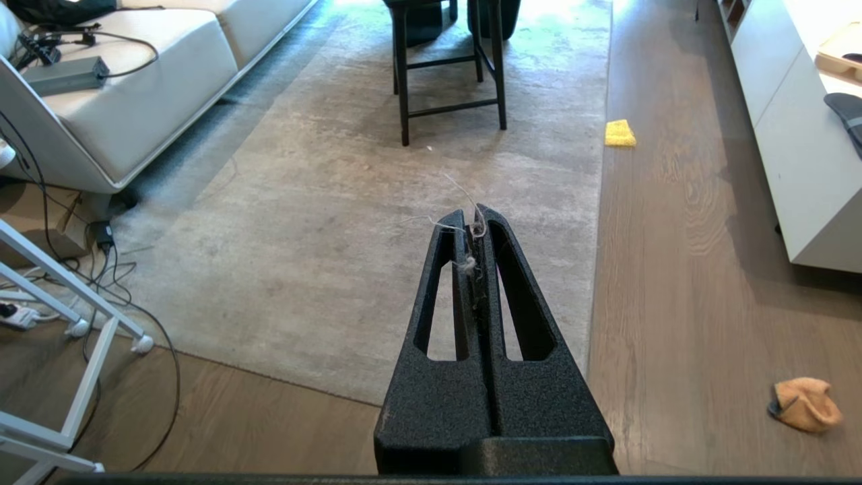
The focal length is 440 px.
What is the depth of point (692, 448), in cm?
98.3
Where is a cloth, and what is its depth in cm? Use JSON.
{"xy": [805, 403], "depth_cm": 97.6}
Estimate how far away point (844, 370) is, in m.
1.066
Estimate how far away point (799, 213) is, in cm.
113.0
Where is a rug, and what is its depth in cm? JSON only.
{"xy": [349, 221], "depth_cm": 149.4}
